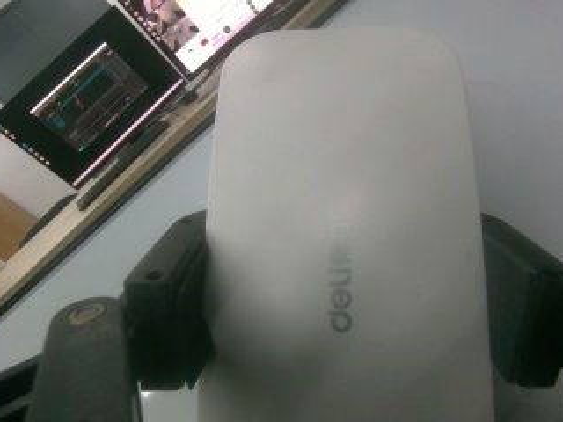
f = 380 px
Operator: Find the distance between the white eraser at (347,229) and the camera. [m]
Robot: 0.085 m, roughly.
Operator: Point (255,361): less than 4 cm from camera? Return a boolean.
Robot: False
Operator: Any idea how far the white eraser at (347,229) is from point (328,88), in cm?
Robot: Just about 3.5 cm.
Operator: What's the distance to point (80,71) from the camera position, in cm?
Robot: It's 144.1 cm away.
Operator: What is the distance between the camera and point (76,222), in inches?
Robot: Looks like 50.7 in.
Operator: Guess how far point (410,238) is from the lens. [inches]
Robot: Depth: 3.3 in.
